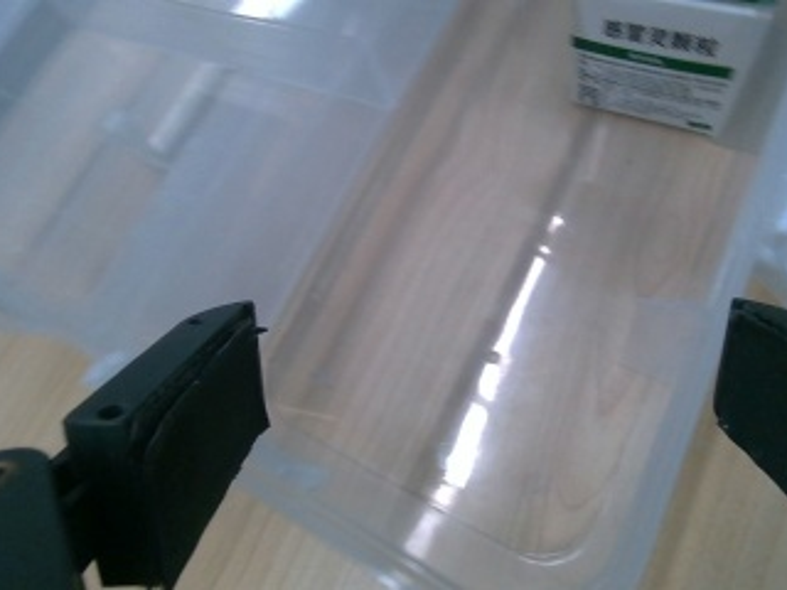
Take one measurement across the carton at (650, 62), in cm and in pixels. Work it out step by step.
True span ≈ 7.6 cm
Edge pixels: (574, 54), (747, 73)
Apparent span = √((747 − 574)² + (73 − 54)²) = 174 px
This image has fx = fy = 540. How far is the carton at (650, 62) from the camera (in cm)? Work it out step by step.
Distance from the camera = focal length × true span ÷ apparent span = 540 × 7.6 ÷ 174 = 23.6 cm
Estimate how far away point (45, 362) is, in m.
0.317
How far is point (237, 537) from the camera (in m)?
0.254
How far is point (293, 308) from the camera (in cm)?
28.9
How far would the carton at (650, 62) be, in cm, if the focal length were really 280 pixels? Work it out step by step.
Distance from the camera = focal length × true span ÷ apparent span = 280 × 7.6 ÷ 174 = 12.2 cm
